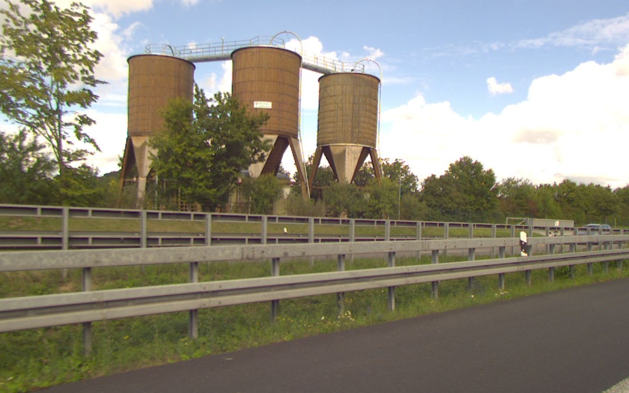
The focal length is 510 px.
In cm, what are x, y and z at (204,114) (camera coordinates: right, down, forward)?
(-602, -431, 2785)

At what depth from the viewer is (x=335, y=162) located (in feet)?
165

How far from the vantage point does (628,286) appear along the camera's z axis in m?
12.1

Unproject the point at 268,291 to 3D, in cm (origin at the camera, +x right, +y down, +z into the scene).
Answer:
(-61, 122, 674)

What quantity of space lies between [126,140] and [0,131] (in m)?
25.6

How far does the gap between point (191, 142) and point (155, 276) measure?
64.0 ft

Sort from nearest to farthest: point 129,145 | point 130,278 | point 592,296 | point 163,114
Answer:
1. point 130,278
2. point 592,296
3. point 163,114
4. point 129,145

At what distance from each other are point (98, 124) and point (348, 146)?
27690 mm

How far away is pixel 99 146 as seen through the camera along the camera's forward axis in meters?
25.2

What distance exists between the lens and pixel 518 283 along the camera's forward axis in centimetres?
1244

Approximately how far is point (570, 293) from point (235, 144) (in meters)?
20.2

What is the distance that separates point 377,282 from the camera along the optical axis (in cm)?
821

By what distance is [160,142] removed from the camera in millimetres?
29919

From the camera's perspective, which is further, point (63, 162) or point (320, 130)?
point (320, 130)

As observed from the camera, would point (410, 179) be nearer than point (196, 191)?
No

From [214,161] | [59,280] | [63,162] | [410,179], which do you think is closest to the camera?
[59,280]

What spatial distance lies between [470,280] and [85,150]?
66.2 feet

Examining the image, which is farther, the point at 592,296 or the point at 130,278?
the point at 592,296

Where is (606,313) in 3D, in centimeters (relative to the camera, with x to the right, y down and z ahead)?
(488, 188, 855)

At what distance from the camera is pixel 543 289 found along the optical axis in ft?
38.1

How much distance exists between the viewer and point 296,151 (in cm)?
4525

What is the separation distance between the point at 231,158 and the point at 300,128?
1863 centimetres

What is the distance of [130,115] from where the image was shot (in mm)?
47283
